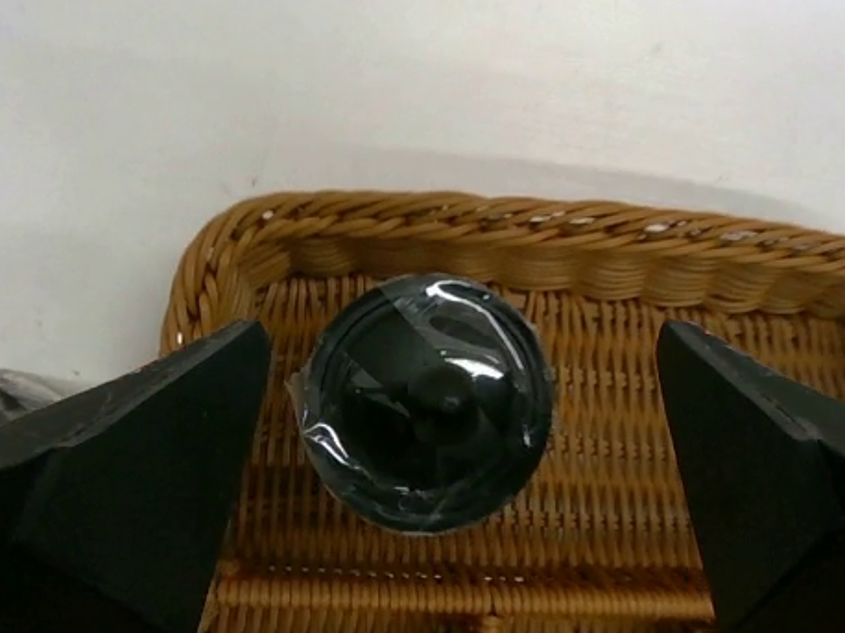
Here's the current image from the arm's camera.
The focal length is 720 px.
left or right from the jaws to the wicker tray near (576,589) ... Right.
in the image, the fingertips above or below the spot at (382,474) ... Above.
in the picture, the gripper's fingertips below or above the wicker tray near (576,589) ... Above.
